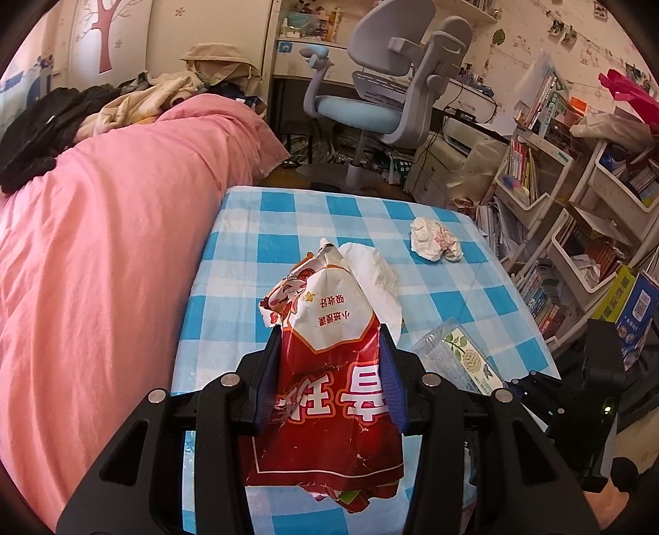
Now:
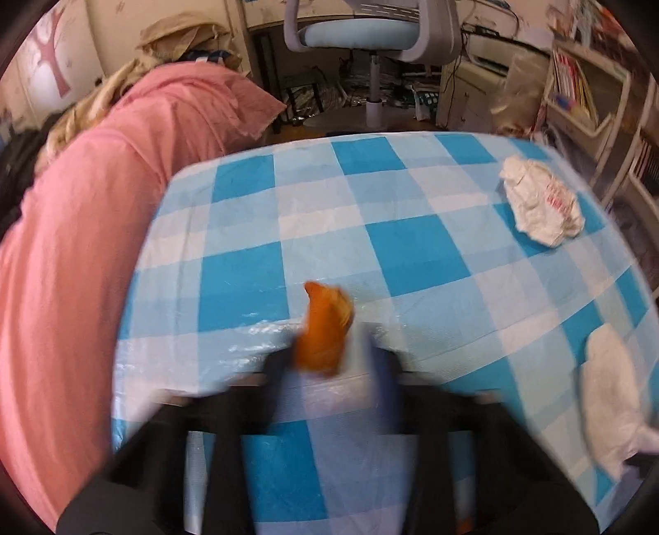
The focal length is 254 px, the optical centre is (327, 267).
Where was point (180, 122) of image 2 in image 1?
[229, 151]
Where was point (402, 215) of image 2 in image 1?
[354, 236]
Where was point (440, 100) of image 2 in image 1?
[411, 169]
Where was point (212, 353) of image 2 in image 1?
[264, 270]
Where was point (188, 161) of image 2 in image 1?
[233, 180]
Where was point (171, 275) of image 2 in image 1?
[239, 238]
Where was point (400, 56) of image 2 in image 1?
[382, 138]
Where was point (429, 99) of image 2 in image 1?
[402, 167]
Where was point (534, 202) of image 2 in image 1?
[424, 239]
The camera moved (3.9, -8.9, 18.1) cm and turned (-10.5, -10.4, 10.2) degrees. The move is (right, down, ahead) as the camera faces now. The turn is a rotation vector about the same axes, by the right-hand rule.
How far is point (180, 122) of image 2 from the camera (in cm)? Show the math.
In image 1: (229, 151)
Lens distortion: too large to triangulate
Depth ~ 26.8 cm
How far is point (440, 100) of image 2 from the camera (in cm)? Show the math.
In image 1: (411, 169)
Lens distortion: too large to triangulate
Depth ~ 94.3 cm
